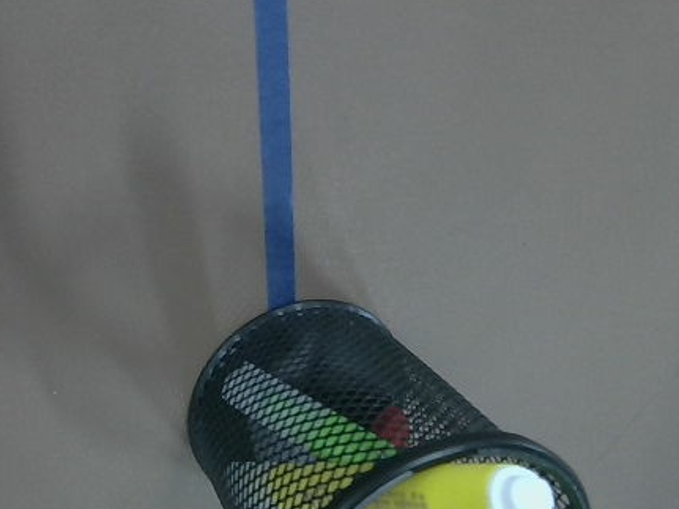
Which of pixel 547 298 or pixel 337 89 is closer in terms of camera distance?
pixel 337 89

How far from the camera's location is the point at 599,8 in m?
0.256

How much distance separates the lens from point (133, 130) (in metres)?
0.205

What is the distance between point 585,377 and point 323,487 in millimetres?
166

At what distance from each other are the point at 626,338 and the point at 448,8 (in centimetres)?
16.2

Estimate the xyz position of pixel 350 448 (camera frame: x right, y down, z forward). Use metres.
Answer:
(0.003, 0.052, 0.193)

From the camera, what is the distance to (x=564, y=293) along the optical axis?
0.293 meters

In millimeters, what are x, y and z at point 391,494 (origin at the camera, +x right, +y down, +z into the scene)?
(12, 56, 171)

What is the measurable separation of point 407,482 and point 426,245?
0.356 ft

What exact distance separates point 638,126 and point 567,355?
0.303ft

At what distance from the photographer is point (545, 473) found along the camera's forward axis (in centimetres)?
18.1

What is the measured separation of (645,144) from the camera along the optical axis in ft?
0.930

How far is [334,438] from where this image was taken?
0.197m

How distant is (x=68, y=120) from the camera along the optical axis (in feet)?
0.648

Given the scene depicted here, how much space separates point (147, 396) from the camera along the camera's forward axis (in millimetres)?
234

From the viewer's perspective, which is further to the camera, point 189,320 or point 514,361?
point 514,361

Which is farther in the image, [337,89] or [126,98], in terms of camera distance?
[337,89]

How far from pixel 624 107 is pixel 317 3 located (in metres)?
0.124

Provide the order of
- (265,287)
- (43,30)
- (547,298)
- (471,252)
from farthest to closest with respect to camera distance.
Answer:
(547,298), (471,252), (265,287), (43,30)

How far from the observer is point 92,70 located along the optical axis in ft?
0.643

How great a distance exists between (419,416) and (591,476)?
178mm

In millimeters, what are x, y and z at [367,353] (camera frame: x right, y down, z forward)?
(9, 30, 224)

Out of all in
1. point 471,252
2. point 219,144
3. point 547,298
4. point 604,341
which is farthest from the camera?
point 604,341
